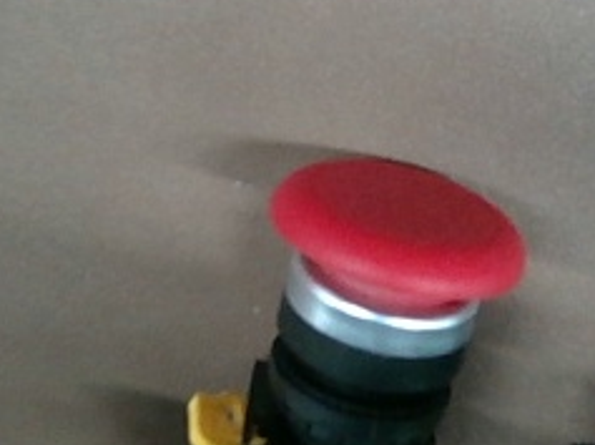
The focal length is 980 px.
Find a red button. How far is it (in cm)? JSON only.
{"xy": [405, 242], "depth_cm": 13.8}
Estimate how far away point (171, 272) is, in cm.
16.7
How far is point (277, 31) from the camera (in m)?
0.157
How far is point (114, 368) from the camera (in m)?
0.171
